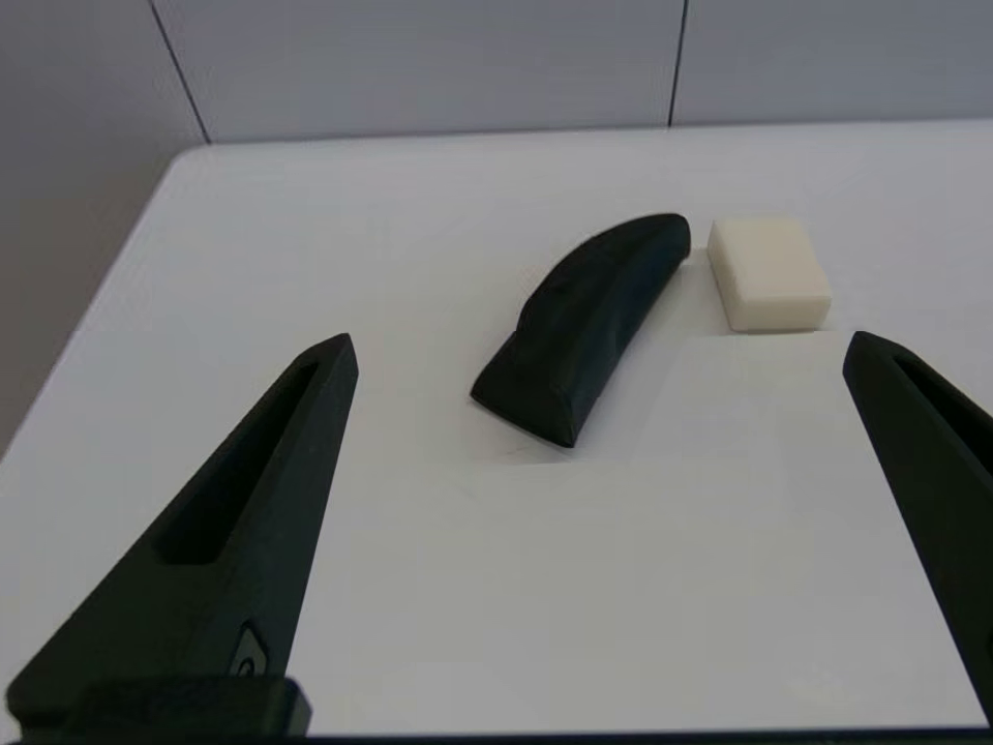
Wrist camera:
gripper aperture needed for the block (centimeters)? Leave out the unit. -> 6.5
